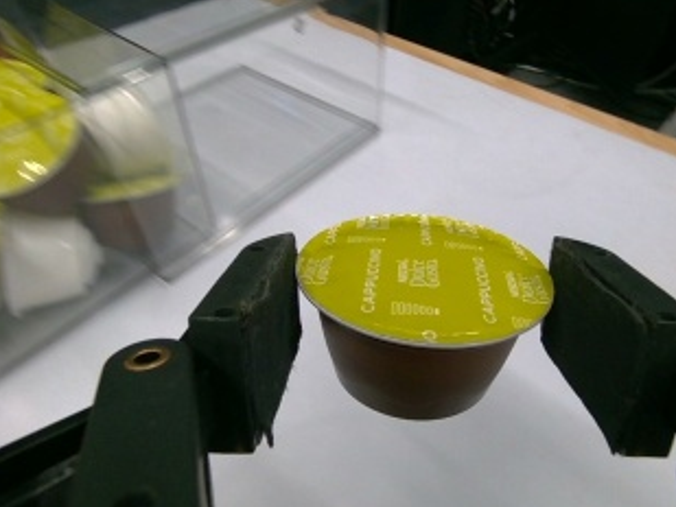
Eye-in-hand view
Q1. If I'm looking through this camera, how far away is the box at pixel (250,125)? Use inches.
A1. 10.0 inches

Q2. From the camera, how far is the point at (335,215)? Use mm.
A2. 292 millimeters

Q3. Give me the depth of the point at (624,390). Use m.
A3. 0.069 meters

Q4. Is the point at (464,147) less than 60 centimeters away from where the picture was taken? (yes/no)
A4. yes

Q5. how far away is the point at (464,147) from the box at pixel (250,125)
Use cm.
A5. 16.0 centimeters

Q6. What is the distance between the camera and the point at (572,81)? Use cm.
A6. 165.3 centimeters

